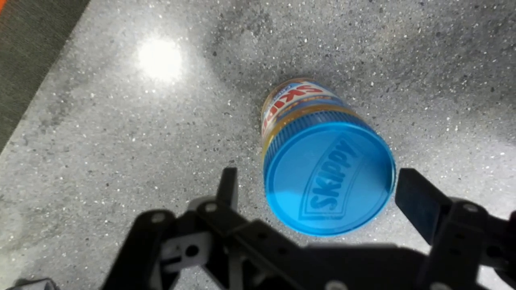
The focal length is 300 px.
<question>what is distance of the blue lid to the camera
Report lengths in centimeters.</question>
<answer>15.5</answer>
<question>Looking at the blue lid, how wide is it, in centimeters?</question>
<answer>7.0</answer>
